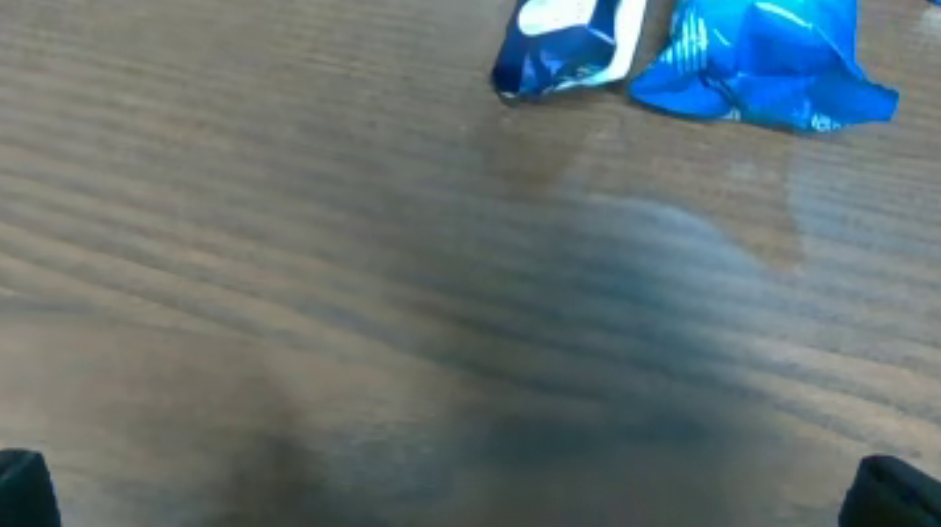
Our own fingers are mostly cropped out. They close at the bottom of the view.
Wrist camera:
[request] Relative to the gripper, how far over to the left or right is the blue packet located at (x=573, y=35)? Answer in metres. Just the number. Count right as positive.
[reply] 0.032
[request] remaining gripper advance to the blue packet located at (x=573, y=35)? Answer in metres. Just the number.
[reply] 0.133
